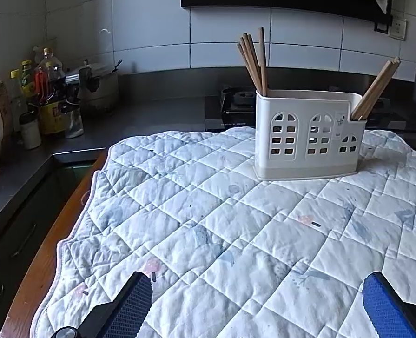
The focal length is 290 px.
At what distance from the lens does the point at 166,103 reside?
3.578 ft

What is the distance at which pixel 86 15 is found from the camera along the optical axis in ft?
3.388

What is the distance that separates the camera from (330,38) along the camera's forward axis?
3.569 feet

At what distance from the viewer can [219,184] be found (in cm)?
47.5

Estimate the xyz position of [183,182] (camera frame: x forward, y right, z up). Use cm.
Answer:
(48.8, -4.2, -2.3)

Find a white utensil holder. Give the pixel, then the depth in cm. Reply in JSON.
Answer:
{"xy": [308, 135], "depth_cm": 44.1}

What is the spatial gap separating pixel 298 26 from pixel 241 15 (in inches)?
9.78

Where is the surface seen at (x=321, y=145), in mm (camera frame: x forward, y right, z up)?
(452, 187, 41)

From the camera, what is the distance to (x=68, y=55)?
1.104 m

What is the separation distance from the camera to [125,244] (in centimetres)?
35.5

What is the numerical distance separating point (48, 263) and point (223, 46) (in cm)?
104.7

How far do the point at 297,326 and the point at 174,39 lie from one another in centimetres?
113.6

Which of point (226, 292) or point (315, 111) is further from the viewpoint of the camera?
point (315, 111)

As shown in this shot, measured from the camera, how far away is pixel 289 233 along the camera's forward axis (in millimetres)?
350

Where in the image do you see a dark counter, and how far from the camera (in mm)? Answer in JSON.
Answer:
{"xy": [142, 119], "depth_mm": 926}

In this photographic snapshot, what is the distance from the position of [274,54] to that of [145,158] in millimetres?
824

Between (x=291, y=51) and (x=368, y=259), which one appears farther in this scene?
(x=291, y=51)

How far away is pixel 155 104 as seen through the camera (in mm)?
1106

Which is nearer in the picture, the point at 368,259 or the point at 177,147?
the point at 368,259

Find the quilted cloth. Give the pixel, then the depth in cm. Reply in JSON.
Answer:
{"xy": [254, 266], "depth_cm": 30.4}
